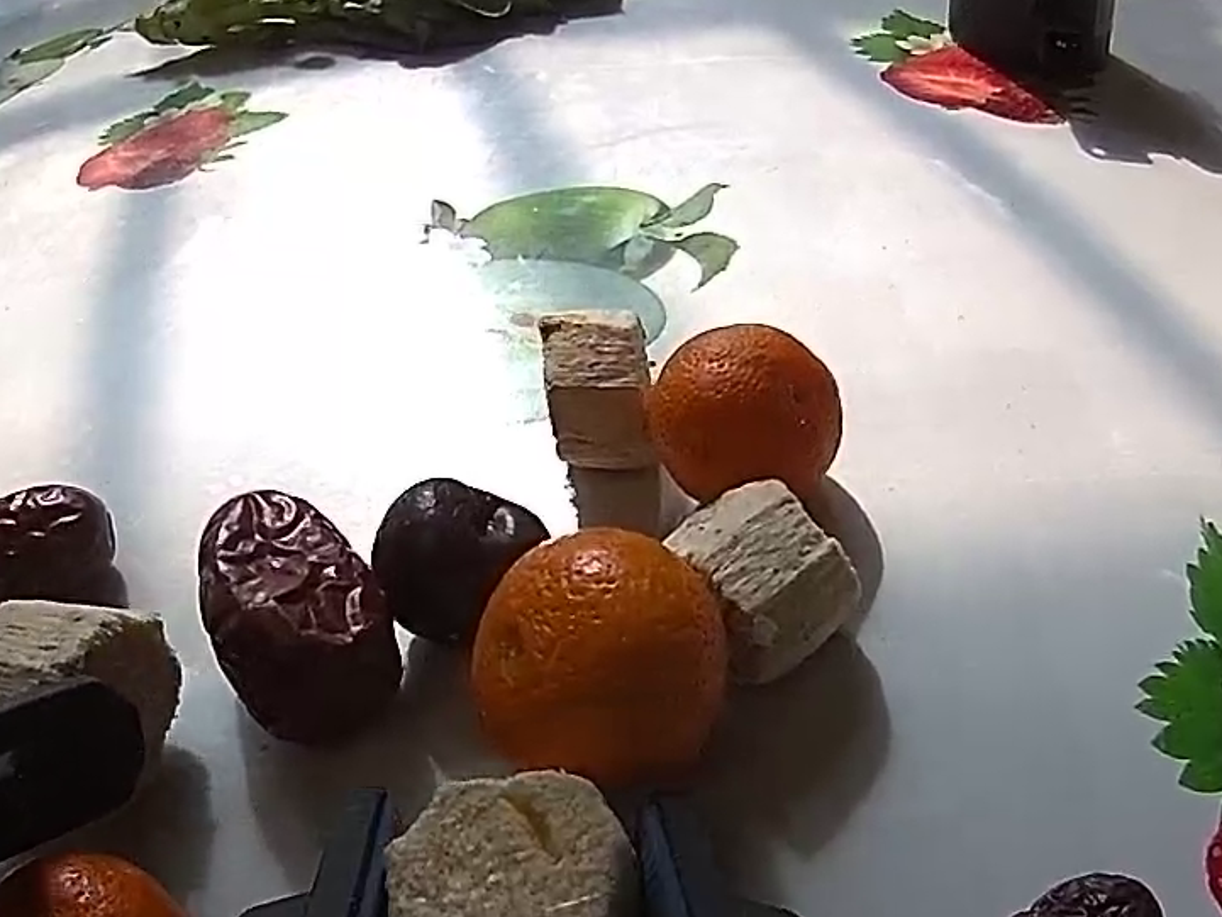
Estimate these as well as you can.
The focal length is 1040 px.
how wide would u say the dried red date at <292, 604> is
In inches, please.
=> Around 1.0 inches
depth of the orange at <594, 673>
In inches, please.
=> Around 4.7 inches
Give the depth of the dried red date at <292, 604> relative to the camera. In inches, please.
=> Around 5.5 inches
